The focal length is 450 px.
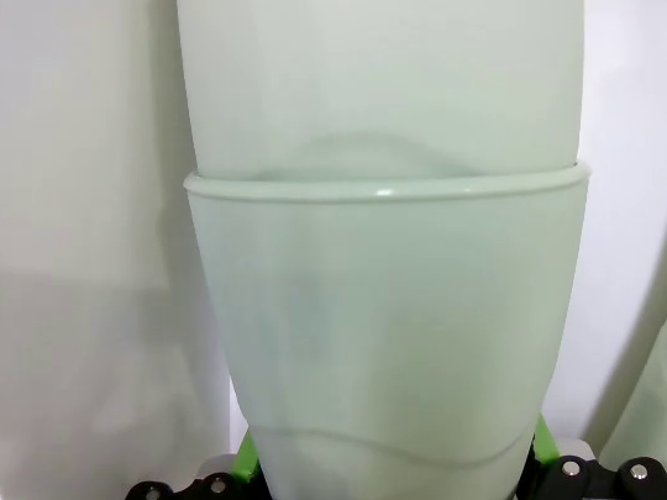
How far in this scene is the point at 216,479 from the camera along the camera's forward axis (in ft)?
0.309

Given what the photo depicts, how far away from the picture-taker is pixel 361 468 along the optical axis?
7.1cm

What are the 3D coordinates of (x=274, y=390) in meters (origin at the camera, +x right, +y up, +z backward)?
(-0.010, -0.023, -0.071)

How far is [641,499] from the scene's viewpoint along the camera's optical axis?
0.228 feet

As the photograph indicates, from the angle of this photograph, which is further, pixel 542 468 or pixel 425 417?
pixel 542 468

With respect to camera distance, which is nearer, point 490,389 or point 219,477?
point 490,389

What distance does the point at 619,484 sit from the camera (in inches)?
3.04

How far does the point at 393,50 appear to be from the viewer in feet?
0.161

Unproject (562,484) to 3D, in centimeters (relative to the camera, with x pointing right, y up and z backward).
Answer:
(5.0, -5.1, -8.0)

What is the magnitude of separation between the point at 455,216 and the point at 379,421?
34mm

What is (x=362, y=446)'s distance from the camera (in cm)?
6.9

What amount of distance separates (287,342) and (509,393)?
0.038m

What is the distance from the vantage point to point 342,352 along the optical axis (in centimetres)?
6.2

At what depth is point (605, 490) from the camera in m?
0.078

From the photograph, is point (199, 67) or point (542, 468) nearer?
point (199, 67)

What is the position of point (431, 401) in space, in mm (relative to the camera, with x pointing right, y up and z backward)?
(15, -23, -65)

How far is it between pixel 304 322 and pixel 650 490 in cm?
8.6

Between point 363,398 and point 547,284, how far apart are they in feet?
0.108

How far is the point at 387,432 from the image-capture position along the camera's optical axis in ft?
0.220

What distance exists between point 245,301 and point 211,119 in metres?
0.027

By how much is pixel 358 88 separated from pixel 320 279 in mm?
25
